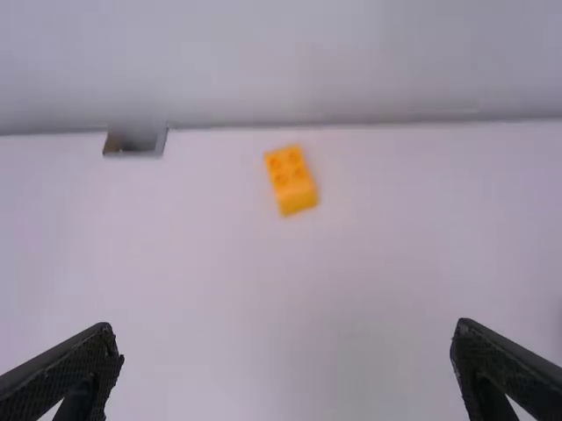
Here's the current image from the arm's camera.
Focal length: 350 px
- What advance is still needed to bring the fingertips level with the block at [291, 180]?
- 20.0 centimetres
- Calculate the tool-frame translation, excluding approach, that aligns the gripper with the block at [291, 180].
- 0.7 centimetres to the right and 2.7 centimetres down
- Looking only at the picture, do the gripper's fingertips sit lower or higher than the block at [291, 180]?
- Lower
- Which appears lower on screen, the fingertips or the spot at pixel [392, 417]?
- The spot at pixel [392, 417]
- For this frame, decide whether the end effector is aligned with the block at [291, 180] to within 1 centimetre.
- No
